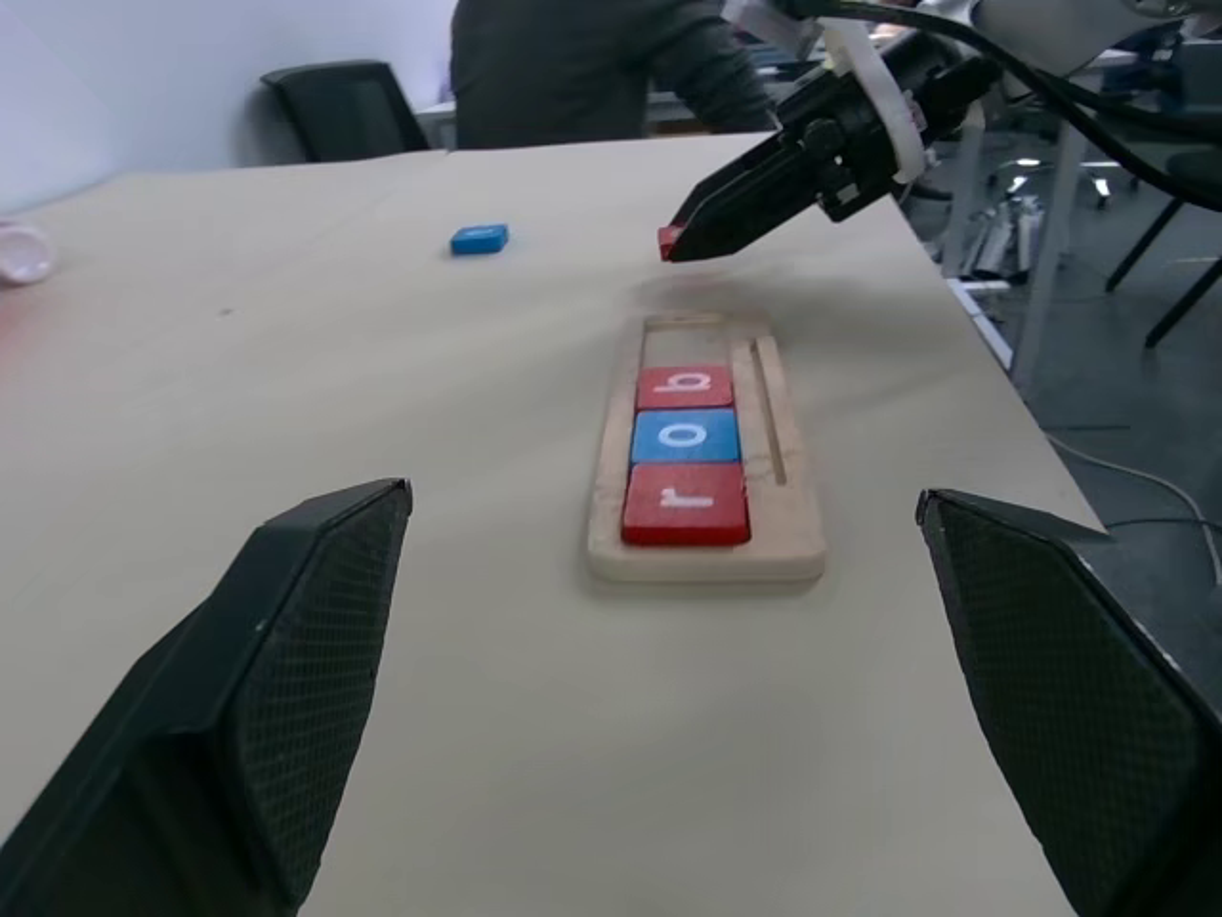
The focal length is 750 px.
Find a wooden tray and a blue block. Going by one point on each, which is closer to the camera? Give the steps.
Wooden tray: pixel (793, 501), depth ≈ 20.0 cm
Blue block: pixel (480, 237), depth ≈ 43.5 cm
Compare the depths: 20.0 < 43.5
Closer: wooden tray
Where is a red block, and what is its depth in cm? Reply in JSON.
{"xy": [669, 241], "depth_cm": 34.7}
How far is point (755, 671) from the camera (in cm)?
16.2
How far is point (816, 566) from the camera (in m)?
0.182
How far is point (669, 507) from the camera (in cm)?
19.6
